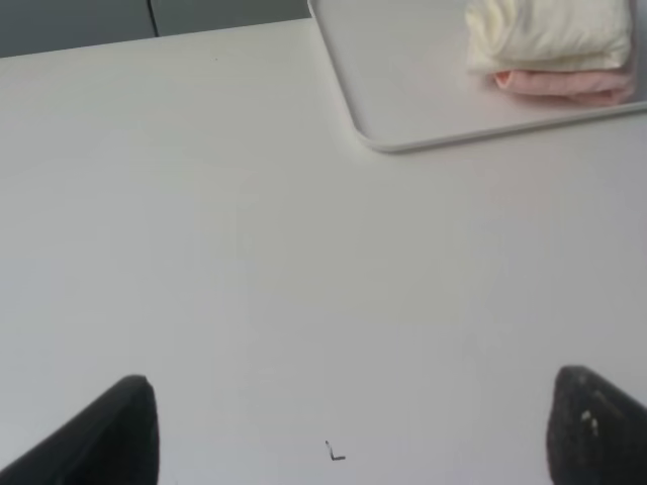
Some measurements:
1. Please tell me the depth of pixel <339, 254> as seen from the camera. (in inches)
Approximately 18.2 inches.
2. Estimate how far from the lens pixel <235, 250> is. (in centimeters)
Pixel <235, 250> sits about 46.3 centimeters away.
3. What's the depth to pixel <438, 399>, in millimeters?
Depth: 388 millimeters.
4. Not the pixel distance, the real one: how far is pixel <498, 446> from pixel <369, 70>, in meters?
Around 0.374 meters.
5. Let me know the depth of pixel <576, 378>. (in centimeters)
Looks like 9.9 centimeters.
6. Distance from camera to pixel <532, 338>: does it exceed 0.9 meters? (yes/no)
No.
